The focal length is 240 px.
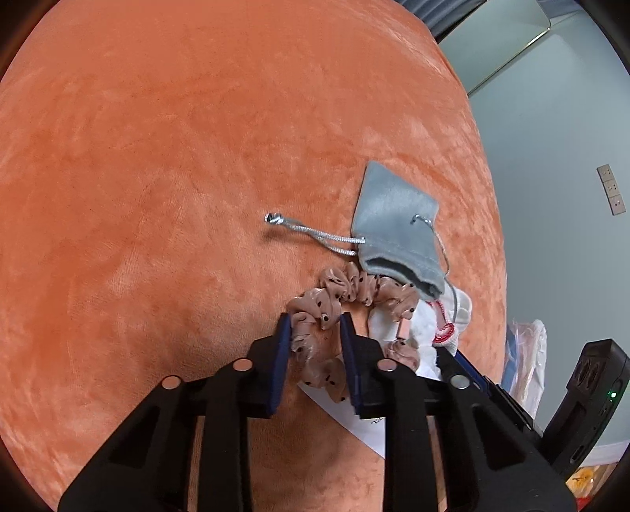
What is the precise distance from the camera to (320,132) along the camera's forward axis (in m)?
0.160

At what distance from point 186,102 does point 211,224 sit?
0.090m

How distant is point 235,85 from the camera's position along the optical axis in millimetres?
137

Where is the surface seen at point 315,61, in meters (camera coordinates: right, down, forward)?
(-0.001, -0.192, 0.182)

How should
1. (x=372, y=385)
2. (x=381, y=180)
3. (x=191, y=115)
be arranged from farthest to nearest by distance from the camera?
1. (x=381, y=180)
2. (x=191, y=115)
3. (x=372, y=385)

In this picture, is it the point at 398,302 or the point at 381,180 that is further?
the point at 381,180

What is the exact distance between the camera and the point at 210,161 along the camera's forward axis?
0.119m

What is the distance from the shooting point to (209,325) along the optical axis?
0.103 m

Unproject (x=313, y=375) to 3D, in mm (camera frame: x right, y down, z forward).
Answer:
(-2, 61, 114)

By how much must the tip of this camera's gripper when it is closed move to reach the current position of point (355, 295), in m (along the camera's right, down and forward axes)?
(0.022, -0.013, 0.001)

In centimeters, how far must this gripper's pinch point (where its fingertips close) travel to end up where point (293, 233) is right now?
4.9

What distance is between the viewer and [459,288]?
0.648ft

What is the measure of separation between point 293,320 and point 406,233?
0.342 ft

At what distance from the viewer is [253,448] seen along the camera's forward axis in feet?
0.313

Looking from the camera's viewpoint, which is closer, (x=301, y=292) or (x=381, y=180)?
(x=301, y=292)

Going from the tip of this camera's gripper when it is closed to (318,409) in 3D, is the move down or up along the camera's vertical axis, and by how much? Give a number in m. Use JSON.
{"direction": "down", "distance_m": 0.052}

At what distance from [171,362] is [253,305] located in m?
0.051

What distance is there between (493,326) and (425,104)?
0.300m

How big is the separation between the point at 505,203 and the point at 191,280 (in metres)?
1.442

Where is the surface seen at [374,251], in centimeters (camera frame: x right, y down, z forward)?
(3.2, -0.2, 12.9)

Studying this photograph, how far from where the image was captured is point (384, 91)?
220 mm

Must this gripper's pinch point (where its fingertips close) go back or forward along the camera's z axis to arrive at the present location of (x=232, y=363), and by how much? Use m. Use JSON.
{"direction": "back", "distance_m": 0.052}

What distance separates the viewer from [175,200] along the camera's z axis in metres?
0.107

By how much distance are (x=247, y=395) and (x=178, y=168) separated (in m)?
0.115

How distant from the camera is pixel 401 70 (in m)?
0.264

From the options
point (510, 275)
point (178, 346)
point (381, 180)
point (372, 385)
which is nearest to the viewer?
point (372, 385)

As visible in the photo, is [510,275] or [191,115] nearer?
[191,115]
